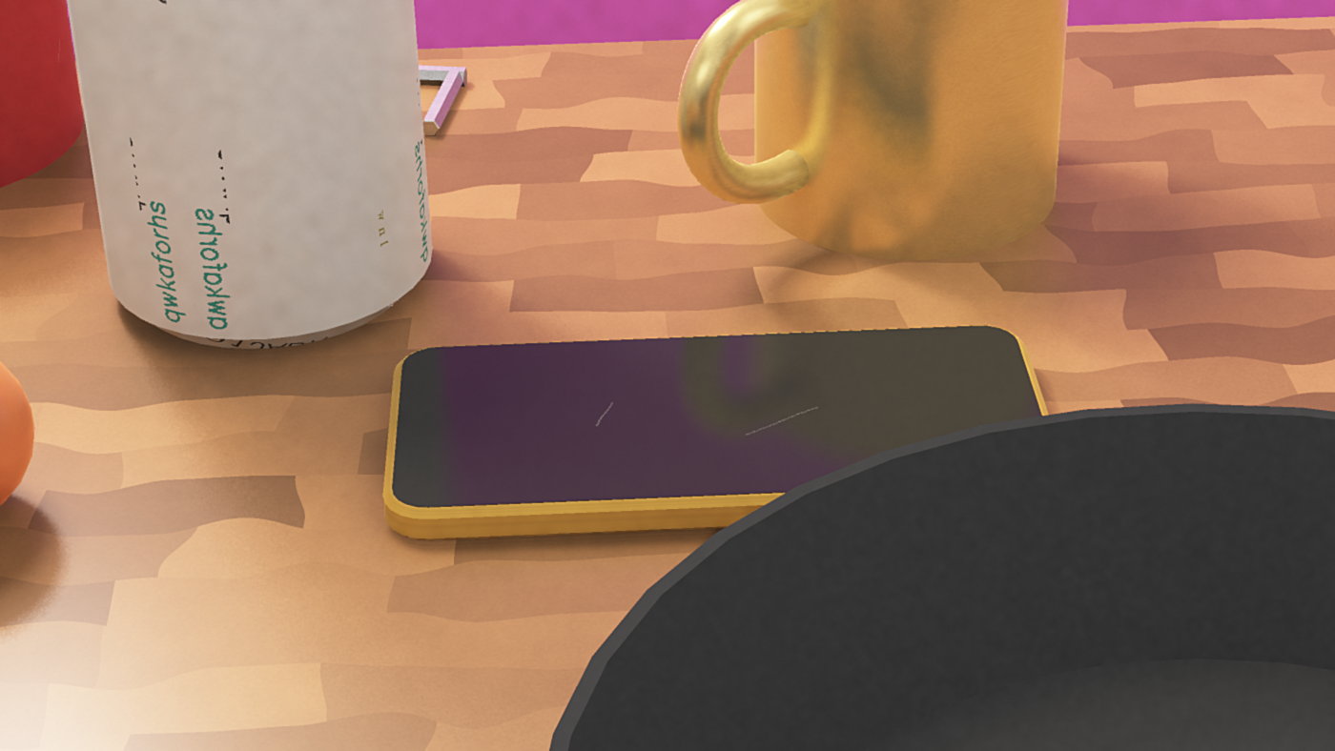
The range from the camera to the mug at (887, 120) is 0.617 metres.
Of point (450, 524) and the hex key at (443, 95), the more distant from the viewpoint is the hex key at (443, 95).
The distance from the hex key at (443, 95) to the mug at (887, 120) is 0.152 metres.
